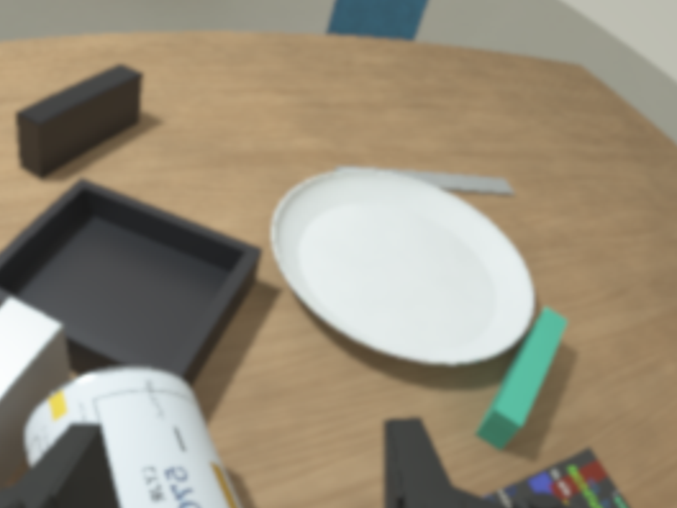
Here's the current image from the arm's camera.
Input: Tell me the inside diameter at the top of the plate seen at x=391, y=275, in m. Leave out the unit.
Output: 0.158
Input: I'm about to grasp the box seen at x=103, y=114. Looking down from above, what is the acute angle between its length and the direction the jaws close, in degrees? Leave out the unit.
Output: 61
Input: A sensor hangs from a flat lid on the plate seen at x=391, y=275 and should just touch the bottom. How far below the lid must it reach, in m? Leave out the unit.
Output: 0.014
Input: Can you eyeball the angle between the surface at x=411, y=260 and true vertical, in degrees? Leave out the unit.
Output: 90
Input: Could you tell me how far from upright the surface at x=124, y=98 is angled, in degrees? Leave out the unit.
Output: 1
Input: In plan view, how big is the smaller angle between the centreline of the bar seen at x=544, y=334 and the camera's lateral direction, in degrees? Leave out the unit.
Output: 58
